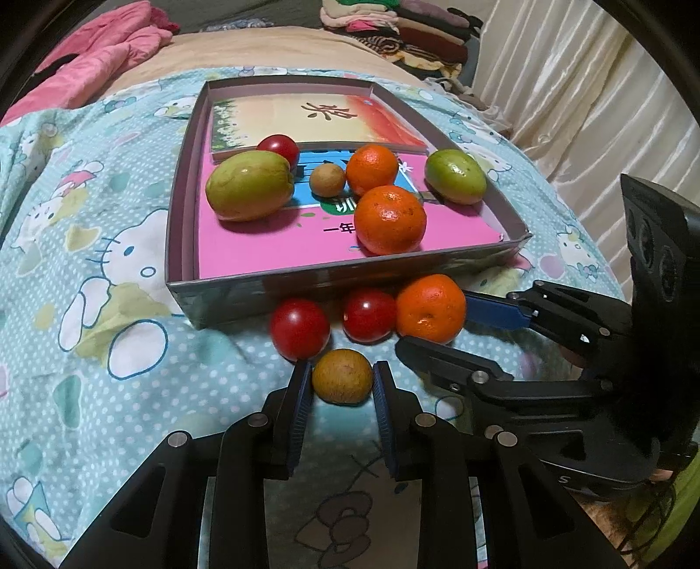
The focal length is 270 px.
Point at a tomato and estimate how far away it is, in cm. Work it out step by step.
Position in the image: (370, 309)
Edges: (369, 288), (369, 342)
Size in the image = 342 - 288 = 54 px
Physical size ≈ 2.6 cm
Distance = focal length · physical size / size in the image = 270 · 2.6 / 54 = 13.0 cm
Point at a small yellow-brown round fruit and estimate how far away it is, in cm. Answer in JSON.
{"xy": [341, 378], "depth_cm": 10.9}
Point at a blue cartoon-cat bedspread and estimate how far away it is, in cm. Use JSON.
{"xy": [154, 382], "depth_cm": 9.1}
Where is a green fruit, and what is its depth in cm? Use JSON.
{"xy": [251, 184], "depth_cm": 12.3}
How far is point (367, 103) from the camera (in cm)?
27.0
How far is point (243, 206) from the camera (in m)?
0.128
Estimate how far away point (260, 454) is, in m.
0.067
